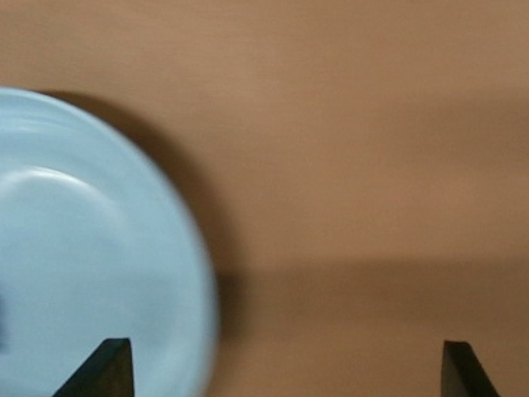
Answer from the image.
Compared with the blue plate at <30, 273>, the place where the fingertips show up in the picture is lower.
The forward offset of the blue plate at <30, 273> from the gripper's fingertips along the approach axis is 4in.
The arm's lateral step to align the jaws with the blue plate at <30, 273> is 5in to the left.
